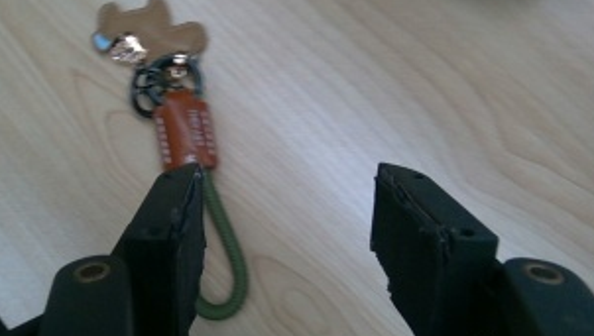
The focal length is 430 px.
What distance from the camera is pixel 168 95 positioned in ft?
0.630

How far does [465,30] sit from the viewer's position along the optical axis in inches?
8.67

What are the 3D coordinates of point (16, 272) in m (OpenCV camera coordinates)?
(-0.129, 0.048, 0.184)

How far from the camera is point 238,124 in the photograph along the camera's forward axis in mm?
204

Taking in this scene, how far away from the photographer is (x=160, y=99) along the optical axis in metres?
0.193

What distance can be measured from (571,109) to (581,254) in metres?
0.068

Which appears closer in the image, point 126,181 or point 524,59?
point 126,181

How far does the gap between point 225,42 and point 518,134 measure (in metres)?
0.147

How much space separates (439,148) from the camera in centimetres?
20.8

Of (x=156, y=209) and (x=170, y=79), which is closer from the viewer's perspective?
(x=156, y=209)

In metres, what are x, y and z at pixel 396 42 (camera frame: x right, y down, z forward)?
(0.048, -0.062, 0.217)

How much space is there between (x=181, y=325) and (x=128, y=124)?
14.9 centimetres

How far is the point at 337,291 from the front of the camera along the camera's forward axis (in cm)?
19.2

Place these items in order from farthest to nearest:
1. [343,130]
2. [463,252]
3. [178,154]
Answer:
[343,130], [178,154], [463,252]

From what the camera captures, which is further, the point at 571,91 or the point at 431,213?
the point at 571,91

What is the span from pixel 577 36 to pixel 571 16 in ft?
0.035

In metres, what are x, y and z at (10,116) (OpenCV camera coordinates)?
(-0.142, -0.025, 0.198)

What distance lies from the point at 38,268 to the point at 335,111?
0.516 feet

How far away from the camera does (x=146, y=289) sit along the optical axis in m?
0.070

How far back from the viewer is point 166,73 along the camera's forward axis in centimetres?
19.8

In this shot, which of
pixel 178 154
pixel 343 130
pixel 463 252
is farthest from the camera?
pixel 343 130

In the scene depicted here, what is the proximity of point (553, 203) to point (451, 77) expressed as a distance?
2.90 inches

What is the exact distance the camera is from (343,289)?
0.192 meters
